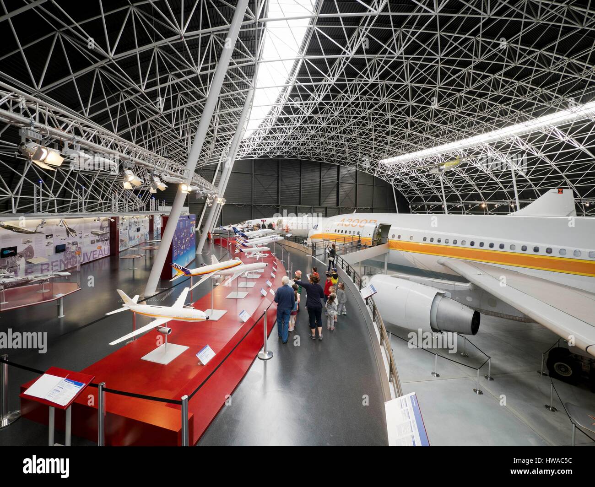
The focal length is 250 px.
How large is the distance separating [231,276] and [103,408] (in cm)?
590

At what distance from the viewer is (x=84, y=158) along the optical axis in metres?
7.02

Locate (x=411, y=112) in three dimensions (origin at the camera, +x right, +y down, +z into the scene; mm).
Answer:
(12402, -14241, 26984)

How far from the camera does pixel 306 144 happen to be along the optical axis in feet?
127

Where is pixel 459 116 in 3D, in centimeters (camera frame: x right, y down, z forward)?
(1708, -1346, 2623)

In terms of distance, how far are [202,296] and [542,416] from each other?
11.6 metres

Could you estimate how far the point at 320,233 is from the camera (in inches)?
824

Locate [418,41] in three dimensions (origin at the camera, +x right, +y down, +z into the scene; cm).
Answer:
(786, -1315, 1620)

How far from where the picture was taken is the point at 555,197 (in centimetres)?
1364

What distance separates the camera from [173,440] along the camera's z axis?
3316 millimetres

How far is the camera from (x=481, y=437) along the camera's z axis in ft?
21.0

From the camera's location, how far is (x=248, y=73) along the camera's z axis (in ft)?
64.7

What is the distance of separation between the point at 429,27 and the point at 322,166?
1219 inches

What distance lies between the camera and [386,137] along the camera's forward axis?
33125 mm

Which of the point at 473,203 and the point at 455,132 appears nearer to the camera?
the point at 455,132

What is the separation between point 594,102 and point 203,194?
31.9m

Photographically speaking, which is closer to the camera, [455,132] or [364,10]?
[364,10]

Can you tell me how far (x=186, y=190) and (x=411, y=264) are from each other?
41.1ft

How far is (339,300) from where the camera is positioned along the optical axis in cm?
834

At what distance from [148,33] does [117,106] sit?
7913 mm

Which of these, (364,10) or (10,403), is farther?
(364,10)
